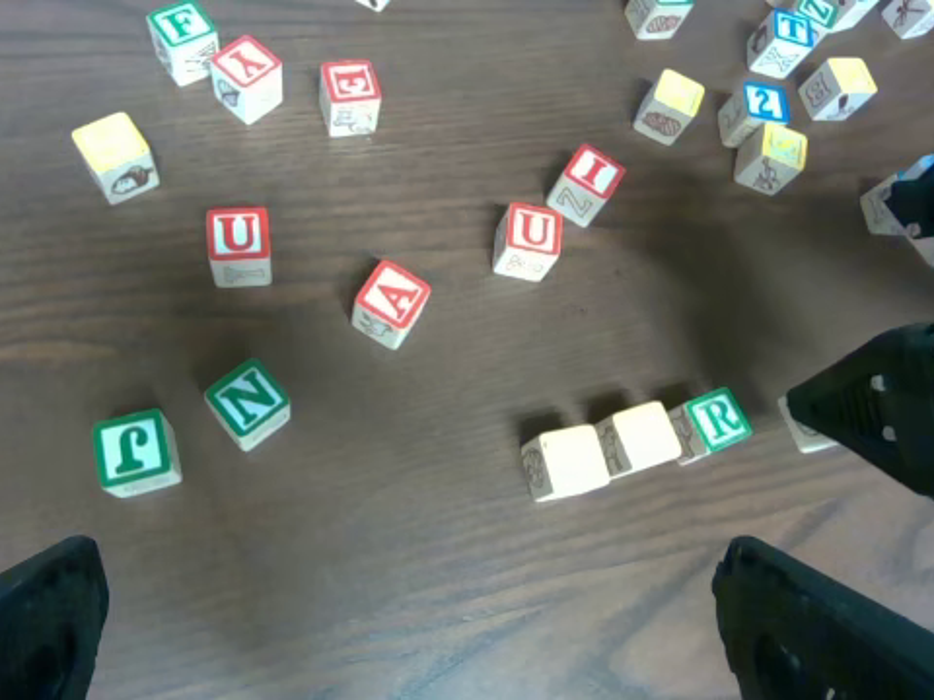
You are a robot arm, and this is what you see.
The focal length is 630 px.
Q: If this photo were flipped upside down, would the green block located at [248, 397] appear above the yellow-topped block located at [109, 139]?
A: Yes.
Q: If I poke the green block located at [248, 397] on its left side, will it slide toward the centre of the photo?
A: Yes.
